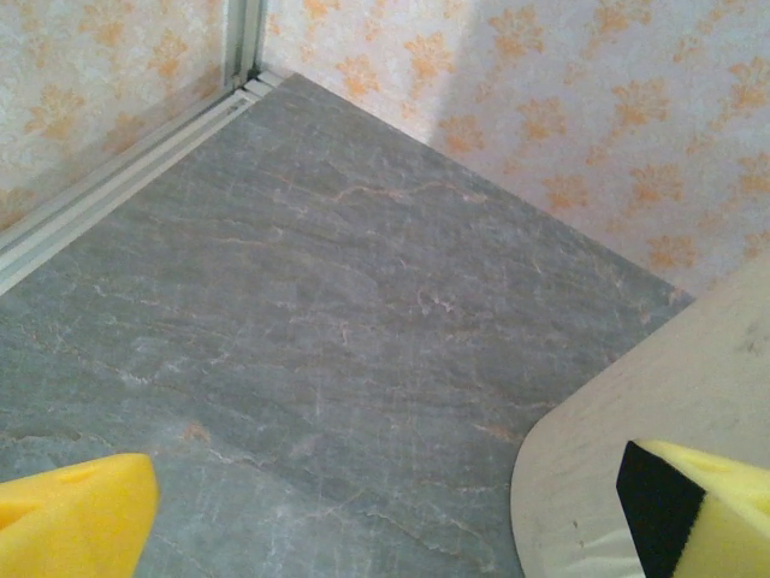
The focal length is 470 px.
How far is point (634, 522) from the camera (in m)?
0.088
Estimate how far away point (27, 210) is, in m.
0.424
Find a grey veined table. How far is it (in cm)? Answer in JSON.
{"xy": [338, 301], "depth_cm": 42.0}
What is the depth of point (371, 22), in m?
0.519
